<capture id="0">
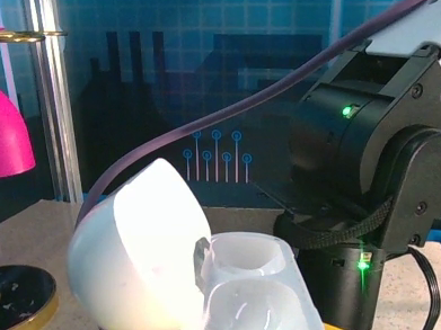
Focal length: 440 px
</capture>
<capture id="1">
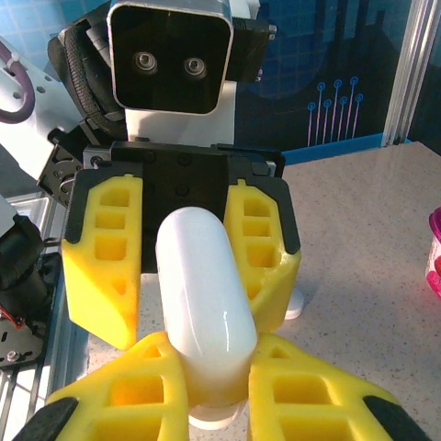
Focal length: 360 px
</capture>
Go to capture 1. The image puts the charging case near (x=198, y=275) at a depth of 91 millimetres.
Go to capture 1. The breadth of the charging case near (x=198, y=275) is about 21 millimetres.
